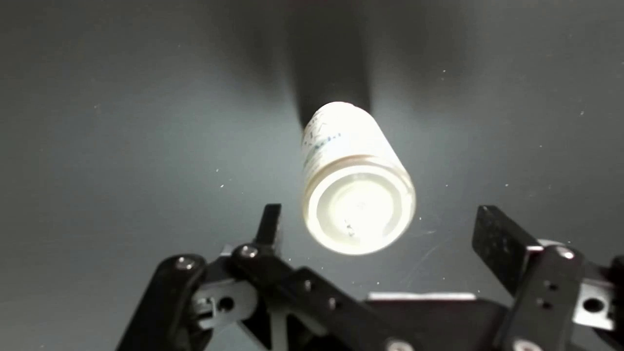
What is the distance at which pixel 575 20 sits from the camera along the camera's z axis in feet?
0.753

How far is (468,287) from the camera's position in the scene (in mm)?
321

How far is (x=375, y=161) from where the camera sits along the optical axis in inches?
5.94

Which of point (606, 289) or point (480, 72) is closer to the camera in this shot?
point (606, 289)

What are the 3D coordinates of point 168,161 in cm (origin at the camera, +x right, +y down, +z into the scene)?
(-10.4, -1.1, 25.4)

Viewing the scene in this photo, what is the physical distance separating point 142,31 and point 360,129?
147 mm

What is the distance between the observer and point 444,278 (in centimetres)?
31.5

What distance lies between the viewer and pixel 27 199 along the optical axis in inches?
10.25

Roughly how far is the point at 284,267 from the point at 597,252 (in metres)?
0.331

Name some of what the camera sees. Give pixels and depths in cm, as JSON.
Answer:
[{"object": "bottle", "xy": [358, 195], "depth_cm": 15.3}]

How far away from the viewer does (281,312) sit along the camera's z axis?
0.093 meters

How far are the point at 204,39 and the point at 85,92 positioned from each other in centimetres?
8.6

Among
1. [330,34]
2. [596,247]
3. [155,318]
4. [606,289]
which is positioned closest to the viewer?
[155,318]

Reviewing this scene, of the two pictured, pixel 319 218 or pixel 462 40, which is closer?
pixel 319 218

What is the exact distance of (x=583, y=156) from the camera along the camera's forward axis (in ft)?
0.888

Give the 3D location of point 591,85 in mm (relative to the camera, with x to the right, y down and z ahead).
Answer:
(192, -64, 248)

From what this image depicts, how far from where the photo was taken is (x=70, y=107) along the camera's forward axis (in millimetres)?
234

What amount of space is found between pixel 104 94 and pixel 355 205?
18.5 cm
